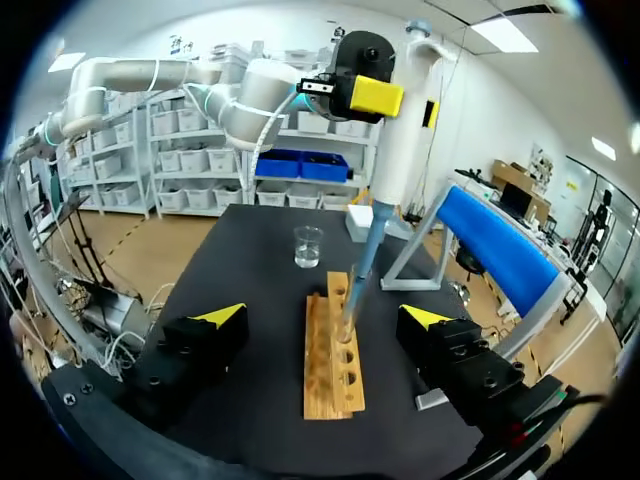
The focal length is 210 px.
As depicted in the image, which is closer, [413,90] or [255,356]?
[413,90]

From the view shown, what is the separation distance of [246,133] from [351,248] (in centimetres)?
41.6

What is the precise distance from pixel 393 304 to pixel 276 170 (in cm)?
162.1

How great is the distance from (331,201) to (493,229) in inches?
77.82

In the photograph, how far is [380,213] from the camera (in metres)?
0.157

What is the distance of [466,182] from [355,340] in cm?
230.2

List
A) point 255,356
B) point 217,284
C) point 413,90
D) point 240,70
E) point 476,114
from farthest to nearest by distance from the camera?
point 476,114
point 240,70
point 217,284
point 255,356
point 413,90

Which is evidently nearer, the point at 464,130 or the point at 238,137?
the point at 238,137

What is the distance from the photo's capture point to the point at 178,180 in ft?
6.436

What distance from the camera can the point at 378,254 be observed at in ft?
1.940

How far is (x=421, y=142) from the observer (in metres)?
2.206

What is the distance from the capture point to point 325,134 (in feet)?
5.430

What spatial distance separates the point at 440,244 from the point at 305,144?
76.91 inches

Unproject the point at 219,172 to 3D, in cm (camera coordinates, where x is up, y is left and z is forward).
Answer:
(57.7, 99.2, 176.8)

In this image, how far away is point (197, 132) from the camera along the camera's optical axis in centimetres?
154.6

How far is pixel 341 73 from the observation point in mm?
175

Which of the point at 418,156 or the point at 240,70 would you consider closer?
the point at 240,70

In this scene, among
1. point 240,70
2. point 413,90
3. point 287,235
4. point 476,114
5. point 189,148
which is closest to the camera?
point 413,90

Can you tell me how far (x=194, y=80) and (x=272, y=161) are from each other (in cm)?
131.6

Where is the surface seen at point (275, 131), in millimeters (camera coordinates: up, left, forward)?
(194, 93, 361)

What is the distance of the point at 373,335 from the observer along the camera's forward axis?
356 millimetres

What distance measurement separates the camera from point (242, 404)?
0.213 metres

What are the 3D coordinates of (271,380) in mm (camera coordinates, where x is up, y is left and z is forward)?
(-225, 81, 259)
